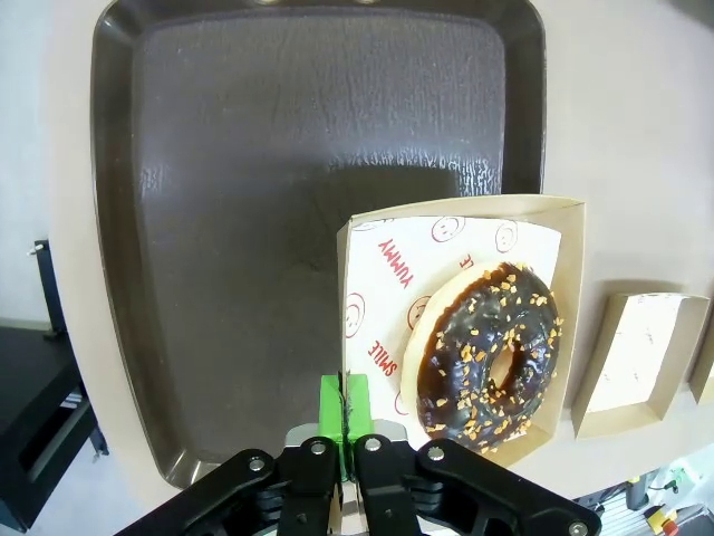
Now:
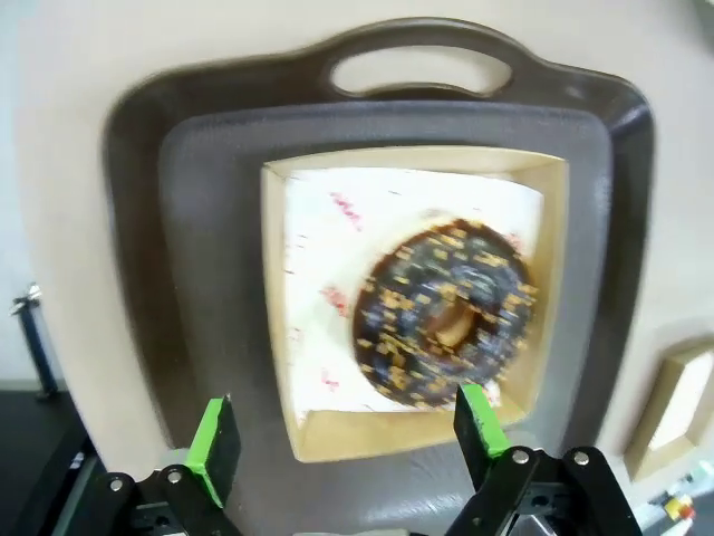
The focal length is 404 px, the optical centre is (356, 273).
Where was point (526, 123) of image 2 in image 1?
[416, 26]
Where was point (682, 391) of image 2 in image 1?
[638, 345]
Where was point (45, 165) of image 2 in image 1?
[61, 58]
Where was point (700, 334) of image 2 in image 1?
[655, 280]
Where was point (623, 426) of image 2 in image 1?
hidden
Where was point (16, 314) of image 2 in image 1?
[34, 254]
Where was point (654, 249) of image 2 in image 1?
[577, 162]
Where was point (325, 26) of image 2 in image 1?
out of view
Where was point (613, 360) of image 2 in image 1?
hidden
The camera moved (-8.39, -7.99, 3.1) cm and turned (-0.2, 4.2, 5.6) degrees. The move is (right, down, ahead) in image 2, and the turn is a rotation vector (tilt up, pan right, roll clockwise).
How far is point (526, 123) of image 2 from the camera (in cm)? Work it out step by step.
Same point in image 1: (416, 26)
Lens distortion: too large to triangulate
Depth by eye ~ 19.2 cm
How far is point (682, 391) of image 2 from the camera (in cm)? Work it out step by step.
Same point in image 1: (638, 345)
Lens distortion: too large to triangulate
Depth by eye ~ 30.8 cm
